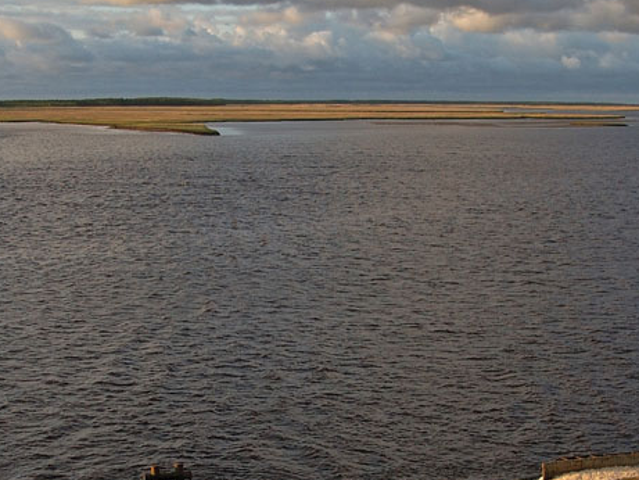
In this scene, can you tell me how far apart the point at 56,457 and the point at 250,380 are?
1179 centimetres

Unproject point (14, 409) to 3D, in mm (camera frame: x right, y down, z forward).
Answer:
(-13096, 7310, 42151)

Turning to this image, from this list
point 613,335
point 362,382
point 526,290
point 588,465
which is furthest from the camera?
point 526,290

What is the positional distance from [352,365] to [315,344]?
4.21 meters

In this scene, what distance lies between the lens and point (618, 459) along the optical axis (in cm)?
3533

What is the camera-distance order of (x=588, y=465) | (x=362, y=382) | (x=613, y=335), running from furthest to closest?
(x=613, y=335), (x=362, y=382), (x=588, y=465)

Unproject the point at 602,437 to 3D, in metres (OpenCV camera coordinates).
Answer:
(11.31, 7.96, 40.11)

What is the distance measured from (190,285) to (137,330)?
12.5 m

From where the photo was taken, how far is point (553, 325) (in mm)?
57905

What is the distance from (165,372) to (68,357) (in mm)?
5692

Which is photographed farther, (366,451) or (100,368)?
(100,368)

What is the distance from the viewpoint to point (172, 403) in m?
43.7

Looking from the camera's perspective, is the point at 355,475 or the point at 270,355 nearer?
the point at 355,475

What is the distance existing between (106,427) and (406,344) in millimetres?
18706

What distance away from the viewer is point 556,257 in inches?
3180

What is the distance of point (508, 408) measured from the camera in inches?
1710

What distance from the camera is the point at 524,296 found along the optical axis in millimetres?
65539

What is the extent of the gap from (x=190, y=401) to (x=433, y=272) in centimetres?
3299

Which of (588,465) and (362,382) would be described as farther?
(362,382)

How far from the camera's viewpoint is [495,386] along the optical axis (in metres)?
46.5

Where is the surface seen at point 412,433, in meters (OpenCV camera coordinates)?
(3.74, 7.85, 40.18)

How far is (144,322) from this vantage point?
57454mm

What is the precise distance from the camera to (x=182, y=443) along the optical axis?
39.1 meters
